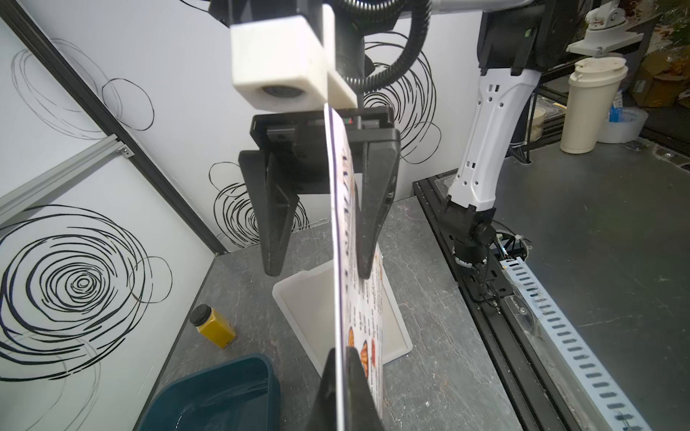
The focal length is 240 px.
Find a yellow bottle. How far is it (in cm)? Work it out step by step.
Pixel: (212, 325)
Edge pixels: (194, 309), (230, 342)
Apparent span = sqrt((230 - 194)^2 + (342 - 309)^2) = 49 px
True span ≈ 11.1 cm
Depth = focal length * true span / apparent span = 240 * 11.1 / 49 = 54.4 cm
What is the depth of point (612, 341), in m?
0.355
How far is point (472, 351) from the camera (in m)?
0.402
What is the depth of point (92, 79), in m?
0.579
